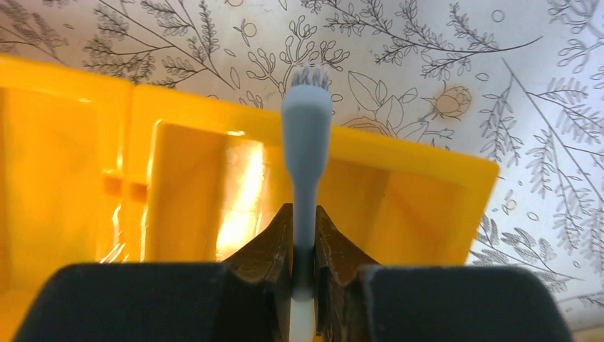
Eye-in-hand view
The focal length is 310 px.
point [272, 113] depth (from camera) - 95 mm
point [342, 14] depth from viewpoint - 158 mm
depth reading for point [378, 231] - 180 mm
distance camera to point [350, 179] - 178 mm
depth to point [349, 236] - 188 mm
